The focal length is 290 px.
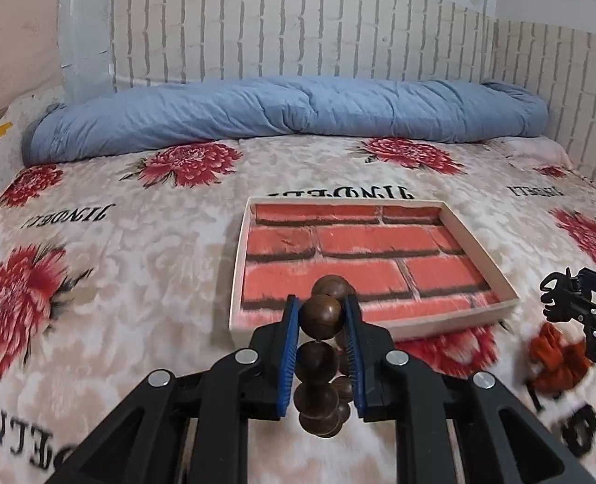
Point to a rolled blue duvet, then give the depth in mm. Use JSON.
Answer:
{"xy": [284, 114], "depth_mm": 740}

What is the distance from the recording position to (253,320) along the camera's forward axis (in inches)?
11.36

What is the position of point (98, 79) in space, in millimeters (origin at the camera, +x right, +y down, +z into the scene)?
(-879, -679, 854)

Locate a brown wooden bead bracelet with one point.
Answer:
[320, 346]

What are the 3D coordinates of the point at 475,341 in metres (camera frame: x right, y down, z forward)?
(0.198, 0.115, 0.264)

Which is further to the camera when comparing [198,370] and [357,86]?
[357,86]

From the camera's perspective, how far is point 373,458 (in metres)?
0.177

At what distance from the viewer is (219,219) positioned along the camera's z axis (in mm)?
439

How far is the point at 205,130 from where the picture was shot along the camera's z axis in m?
0.718

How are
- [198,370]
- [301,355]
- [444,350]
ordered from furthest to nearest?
[444,350], [198,370], [301,355]

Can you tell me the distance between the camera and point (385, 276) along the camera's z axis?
34.6cm

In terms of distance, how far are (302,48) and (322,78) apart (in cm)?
25.7

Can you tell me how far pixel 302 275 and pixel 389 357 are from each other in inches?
10.71

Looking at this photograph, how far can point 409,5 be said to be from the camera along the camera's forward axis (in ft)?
2.857

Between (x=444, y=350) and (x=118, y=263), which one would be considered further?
(x=118, y=263)

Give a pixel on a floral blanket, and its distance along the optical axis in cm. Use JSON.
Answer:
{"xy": [103, 263], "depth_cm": 34.6}

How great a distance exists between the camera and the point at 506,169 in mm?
700

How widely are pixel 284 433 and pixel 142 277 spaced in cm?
25.6

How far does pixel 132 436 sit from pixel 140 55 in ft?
4.291

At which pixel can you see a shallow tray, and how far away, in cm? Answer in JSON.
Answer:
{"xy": [474, 244], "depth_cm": 36.4}

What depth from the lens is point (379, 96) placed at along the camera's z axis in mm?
797
